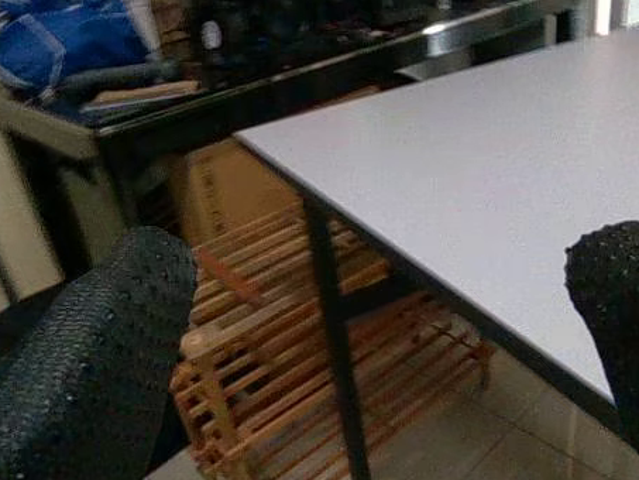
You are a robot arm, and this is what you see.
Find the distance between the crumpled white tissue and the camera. This photo doesn't show any crumpled white tissue.
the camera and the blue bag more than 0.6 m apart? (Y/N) Y
